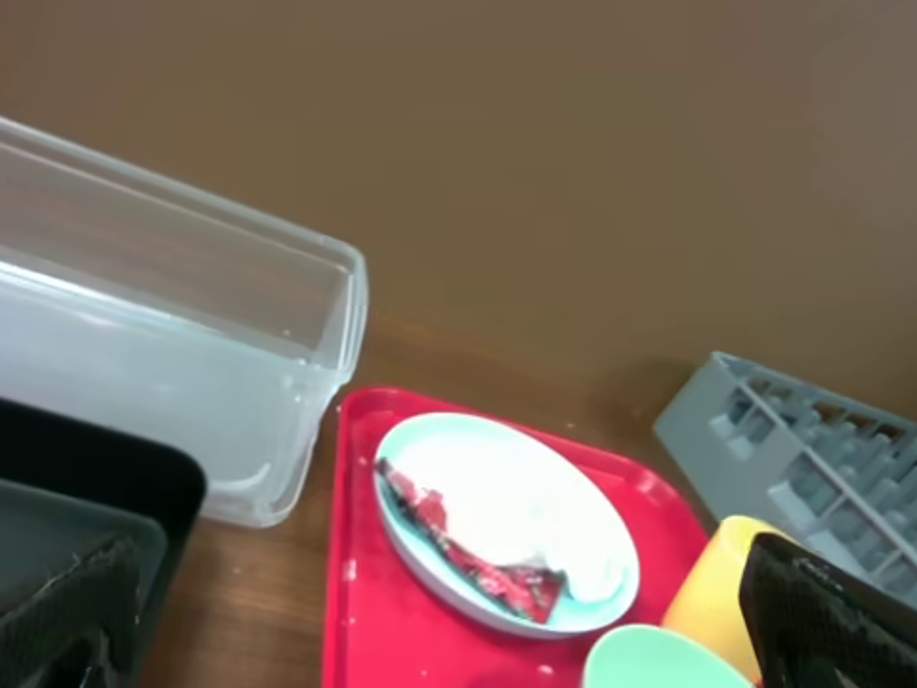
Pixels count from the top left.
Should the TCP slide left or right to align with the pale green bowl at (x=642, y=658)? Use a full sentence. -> In the photo, the pale green bowl is found to the right of the gripper.
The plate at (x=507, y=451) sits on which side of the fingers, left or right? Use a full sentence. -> To line up with the plate at (x=507, y=451), the gripper must shift right.
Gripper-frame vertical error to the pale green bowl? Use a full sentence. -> In the gripper's frame, the pale green bowl sits relative to its pointing line, up or down, at 209 mm down.
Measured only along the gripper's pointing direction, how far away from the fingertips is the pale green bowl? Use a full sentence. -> Along the gripper's pointing direction, the pale green bowl lies ahead of the fingertips by 141 mm.
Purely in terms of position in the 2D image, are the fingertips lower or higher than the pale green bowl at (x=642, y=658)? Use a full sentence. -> In the 2D image, the fingertips appear higher than the pale green bowl at (x=642, y=658).
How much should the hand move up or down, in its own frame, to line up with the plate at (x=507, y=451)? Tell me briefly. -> The gripper should go 211 mm down.
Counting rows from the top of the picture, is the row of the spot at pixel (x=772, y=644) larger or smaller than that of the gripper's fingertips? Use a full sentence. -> The row number is larger for the spot at pixel (x=772, y=644).
